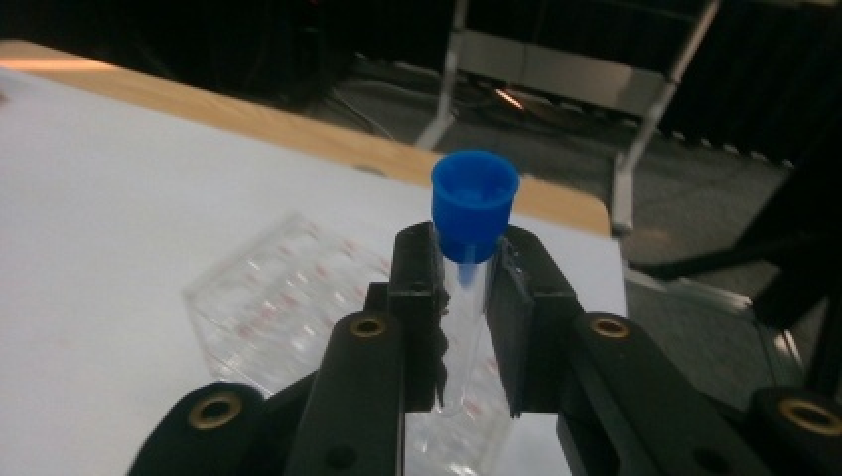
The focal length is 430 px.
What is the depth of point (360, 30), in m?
2.038
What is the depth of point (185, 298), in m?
0.282
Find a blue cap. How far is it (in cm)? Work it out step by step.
Pixel: (477, 256)
Edge pixels: (431, 208), (511, 208)
Apparent span = 511 - 431 = 80 px
True span ≈ 1.3 cm
Depth = focal length * true span / apparent span = 430 * 1.3 / 80 = 7.0 cm
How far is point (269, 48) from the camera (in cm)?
149.4
